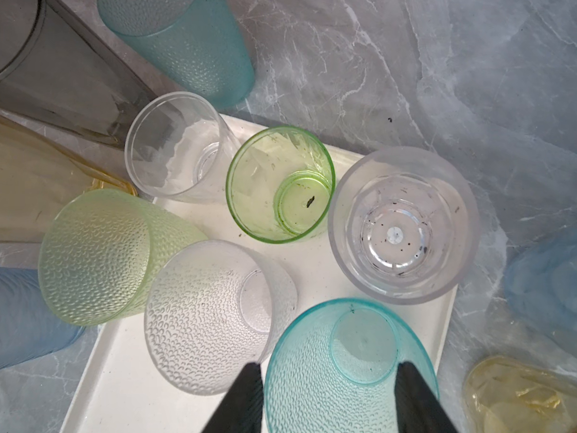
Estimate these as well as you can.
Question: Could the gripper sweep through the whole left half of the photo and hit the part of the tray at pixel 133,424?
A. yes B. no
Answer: A

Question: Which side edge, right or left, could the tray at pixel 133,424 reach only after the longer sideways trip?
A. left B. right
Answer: B

